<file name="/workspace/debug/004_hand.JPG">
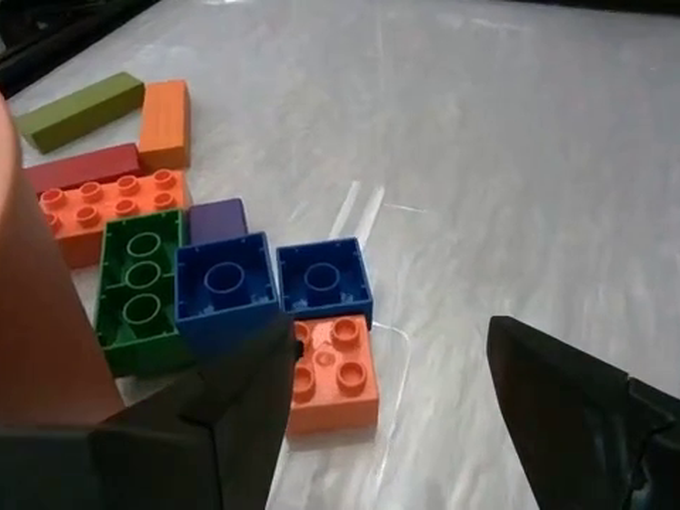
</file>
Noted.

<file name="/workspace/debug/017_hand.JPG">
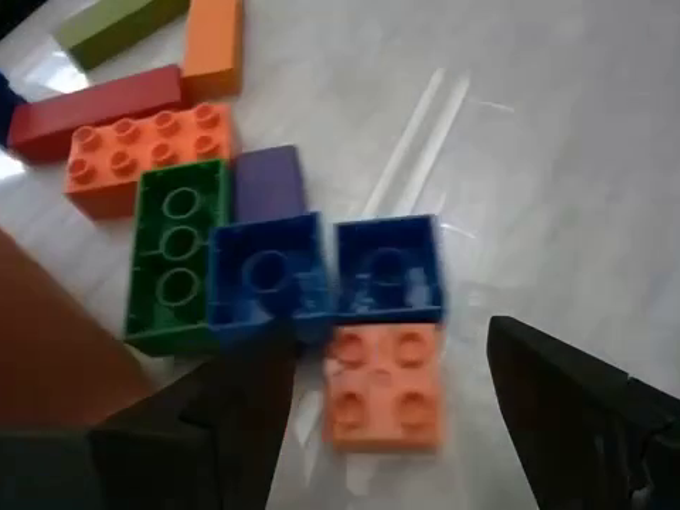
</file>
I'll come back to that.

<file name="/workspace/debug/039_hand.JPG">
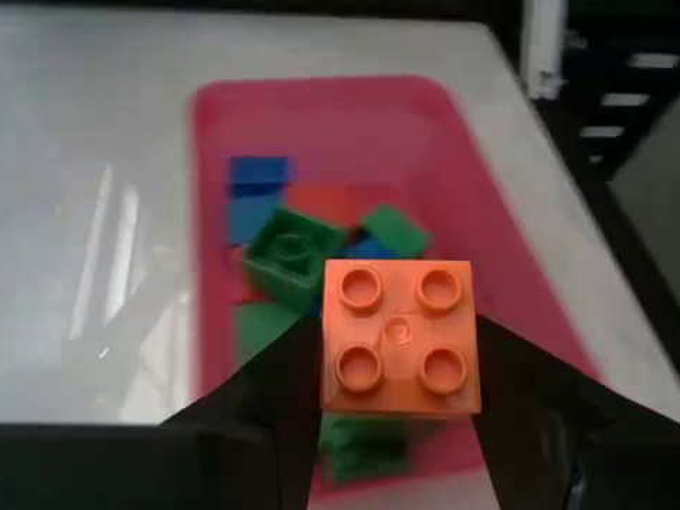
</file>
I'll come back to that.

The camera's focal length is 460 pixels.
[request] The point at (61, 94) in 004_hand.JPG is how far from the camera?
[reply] Roughly 30.0 cm.
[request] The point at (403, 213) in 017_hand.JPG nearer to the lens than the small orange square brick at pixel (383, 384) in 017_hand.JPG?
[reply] no
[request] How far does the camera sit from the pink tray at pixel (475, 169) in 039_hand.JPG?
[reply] It's roughly 23.4 cm from the lens.
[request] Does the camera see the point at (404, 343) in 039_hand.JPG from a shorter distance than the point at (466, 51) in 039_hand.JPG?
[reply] yes
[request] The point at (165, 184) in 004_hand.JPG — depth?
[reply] It's about 20.6 cm away.
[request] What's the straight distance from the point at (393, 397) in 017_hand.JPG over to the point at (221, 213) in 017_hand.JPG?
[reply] About 8.1 cm, straight-line.
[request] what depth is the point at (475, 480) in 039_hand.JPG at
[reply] 18.9 cm, roughly.
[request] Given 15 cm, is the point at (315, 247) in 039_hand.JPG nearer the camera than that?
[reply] no
